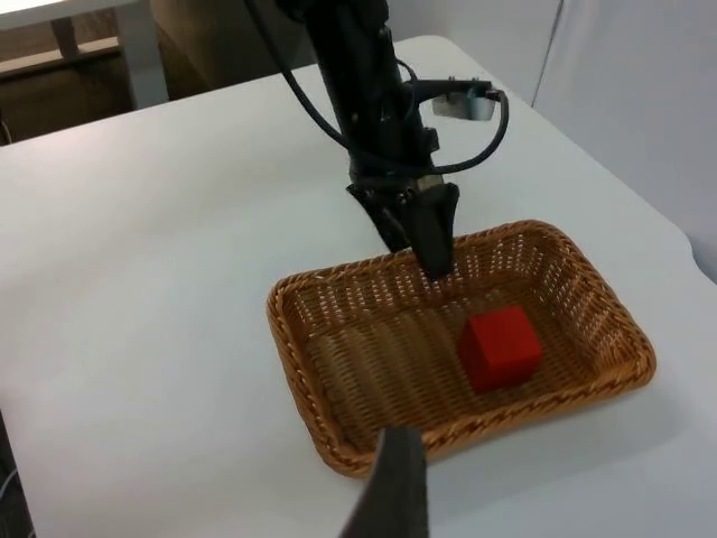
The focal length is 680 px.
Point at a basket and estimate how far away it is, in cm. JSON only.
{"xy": [366, 333], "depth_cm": 63.1}
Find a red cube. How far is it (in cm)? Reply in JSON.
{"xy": [499, 348], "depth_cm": 56.2}
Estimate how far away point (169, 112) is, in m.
0.848
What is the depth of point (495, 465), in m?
0.567
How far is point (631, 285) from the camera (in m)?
0.713
